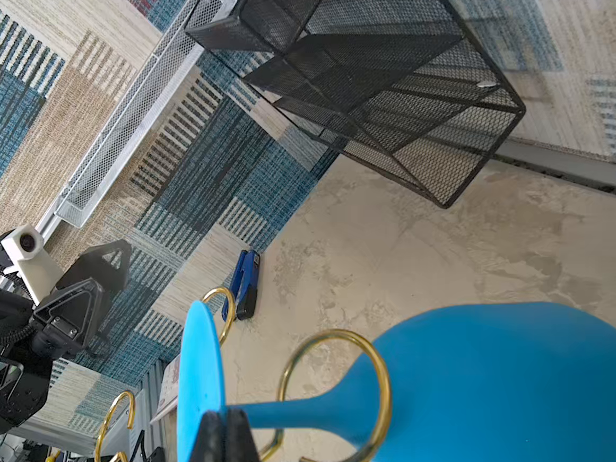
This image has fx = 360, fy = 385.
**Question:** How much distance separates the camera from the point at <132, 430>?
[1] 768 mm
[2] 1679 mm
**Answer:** 1

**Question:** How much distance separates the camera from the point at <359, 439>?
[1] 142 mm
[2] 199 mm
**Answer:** 1

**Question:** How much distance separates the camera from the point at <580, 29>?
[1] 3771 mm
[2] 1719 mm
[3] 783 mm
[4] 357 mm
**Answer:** 4

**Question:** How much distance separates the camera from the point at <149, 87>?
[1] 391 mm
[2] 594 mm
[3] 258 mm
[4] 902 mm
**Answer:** 2

